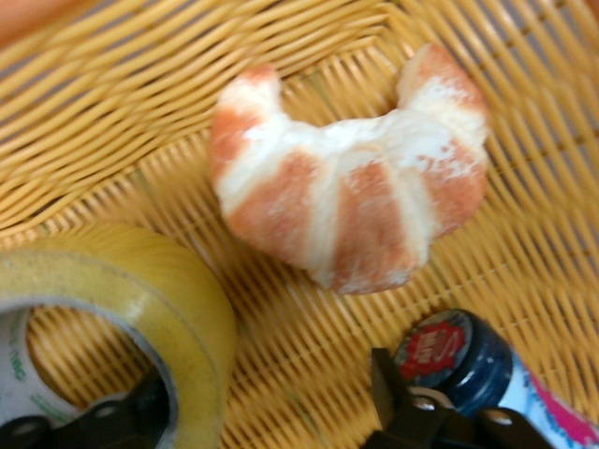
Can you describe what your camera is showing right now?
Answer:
I see a woven basket holding a croissant, a roll of yellowish tape and a bottle with a dark cap, with black gripper fingers at the bottom edge.
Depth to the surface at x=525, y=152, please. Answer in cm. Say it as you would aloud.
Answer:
thirteen centimetres
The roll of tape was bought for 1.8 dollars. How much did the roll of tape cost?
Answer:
The roll of tape cost 1.8 dollars.
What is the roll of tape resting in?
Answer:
The roll of tape is in a woven basket.
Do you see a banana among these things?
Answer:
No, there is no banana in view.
